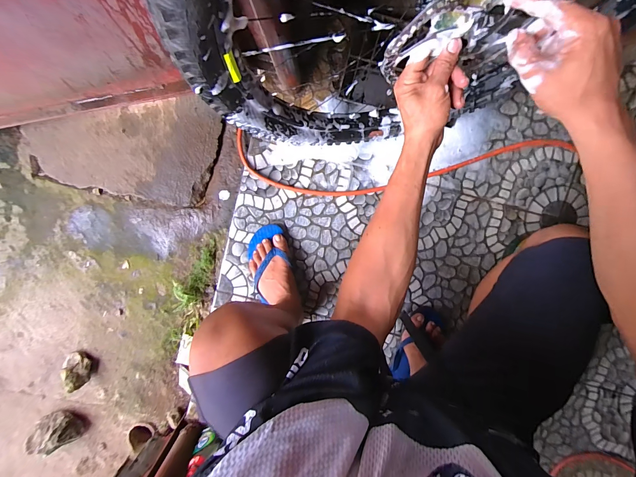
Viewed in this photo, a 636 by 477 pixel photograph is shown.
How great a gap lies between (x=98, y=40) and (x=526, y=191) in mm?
939

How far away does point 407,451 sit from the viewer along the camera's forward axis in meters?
0.255

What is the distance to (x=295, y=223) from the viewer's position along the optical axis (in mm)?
750

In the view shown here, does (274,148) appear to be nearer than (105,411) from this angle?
Yes

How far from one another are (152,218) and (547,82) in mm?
816

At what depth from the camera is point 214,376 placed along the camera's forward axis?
0.945 feet

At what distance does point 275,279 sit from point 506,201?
0.605 metres

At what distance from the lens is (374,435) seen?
10.28 inches

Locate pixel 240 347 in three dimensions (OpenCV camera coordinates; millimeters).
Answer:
(-76, 108, 294)

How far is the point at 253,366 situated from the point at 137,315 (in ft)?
2.225

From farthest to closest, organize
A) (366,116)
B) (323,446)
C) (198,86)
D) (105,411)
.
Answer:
(105,411) > (366,116) > (198,86) > (323,446)

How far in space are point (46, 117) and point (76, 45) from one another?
311mm

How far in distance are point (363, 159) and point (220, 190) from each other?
1.213 ft

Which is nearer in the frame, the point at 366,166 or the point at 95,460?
the point at 366,166

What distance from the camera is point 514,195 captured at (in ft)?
2.454

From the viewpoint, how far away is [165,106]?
73.2 cm

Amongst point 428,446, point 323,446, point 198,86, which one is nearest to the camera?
point 323,446

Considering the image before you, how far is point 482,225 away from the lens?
0.756 m

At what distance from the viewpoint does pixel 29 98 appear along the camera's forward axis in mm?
620

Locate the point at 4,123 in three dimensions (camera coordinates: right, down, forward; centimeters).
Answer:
(-71.4, -26.2, 67.8)

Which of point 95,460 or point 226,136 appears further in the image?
point 95,460

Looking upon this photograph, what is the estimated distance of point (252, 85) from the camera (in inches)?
17.18

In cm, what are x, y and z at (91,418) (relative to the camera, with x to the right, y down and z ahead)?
(-63.5, 50.8, 83.8)
